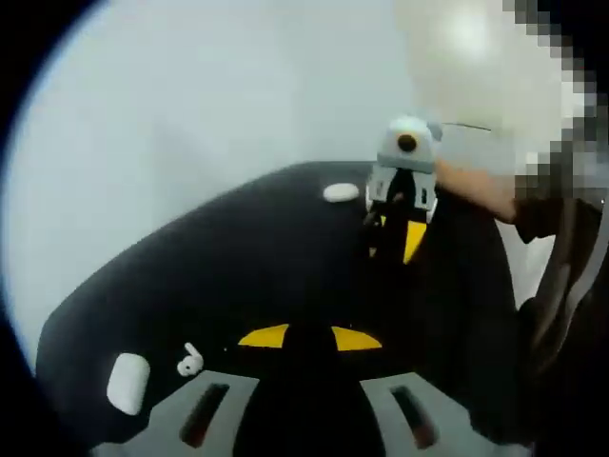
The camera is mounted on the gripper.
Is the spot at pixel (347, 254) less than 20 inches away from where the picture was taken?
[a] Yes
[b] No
a
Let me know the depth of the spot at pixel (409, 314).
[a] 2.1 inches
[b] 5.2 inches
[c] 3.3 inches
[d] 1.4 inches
b
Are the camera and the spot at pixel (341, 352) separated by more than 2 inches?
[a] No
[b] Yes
b
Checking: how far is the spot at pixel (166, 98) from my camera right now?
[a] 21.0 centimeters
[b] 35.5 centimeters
b
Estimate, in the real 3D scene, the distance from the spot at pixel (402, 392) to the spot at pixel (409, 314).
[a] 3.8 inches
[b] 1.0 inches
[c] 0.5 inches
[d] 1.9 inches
a
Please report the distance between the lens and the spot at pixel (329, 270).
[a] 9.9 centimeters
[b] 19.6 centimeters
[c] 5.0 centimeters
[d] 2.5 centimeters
b
